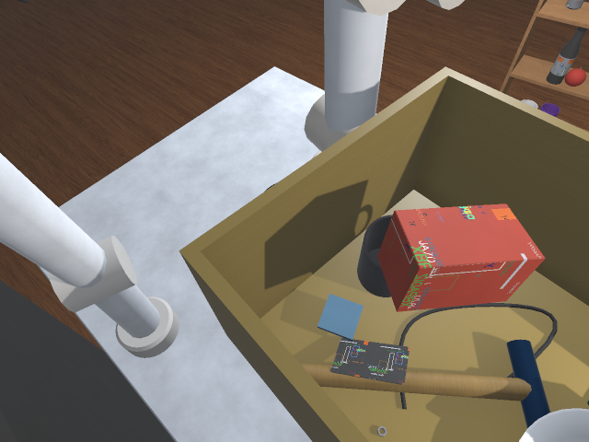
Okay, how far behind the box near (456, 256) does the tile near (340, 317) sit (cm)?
14.8 cm
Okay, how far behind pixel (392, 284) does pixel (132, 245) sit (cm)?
21.6 cm
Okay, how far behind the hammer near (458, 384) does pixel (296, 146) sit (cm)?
29.5 cm
